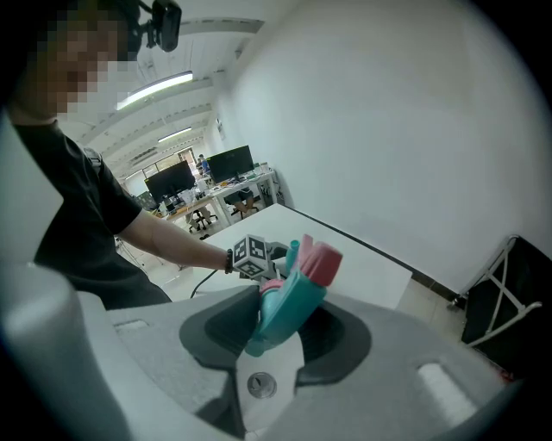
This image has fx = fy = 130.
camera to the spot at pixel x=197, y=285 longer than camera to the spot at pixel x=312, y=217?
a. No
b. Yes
a.
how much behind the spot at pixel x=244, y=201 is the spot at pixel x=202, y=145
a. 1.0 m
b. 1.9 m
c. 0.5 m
b.
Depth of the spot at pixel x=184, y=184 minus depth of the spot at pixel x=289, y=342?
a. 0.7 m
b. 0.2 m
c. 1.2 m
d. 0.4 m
c.
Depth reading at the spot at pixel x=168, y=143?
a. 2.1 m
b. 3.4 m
b.
